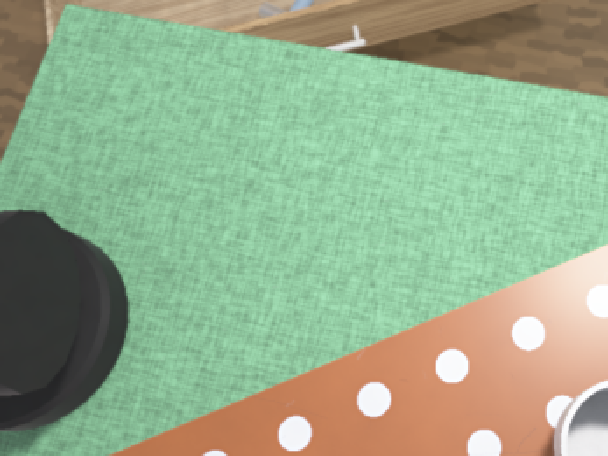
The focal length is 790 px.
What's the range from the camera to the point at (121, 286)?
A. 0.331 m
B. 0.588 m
B
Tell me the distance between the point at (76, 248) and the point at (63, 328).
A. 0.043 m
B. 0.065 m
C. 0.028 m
B
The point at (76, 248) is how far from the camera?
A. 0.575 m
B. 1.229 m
A
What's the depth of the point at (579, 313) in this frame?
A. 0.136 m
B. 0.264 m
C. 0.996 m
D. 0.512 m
D
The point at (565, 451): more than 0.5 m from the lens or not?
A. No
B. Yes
A
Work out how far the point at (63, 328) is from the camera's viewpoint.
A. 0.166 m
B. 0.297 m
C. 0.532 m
C
